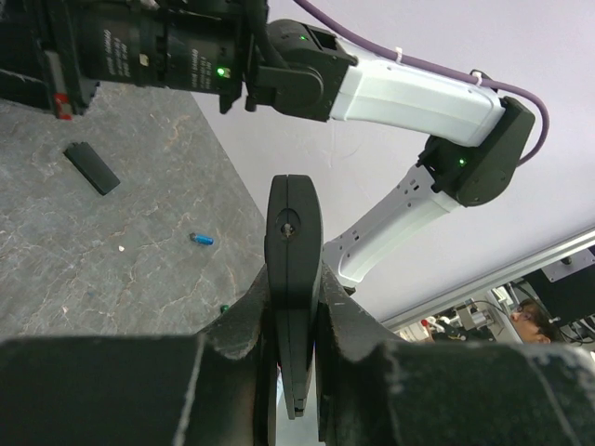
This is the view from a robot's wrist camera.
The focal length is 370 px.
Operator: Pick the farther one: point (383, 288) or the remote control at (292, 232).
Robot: Point (383, 288)
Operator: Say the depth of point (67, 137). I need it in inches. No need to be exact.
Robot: 15 in
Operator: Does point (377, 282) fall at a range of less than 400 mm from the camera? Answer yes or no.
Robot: No
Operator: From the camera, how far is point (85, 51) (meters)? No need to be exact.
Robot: 0.25 m
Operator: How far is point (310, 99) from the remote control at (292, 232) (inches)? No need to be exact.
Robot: 9 in
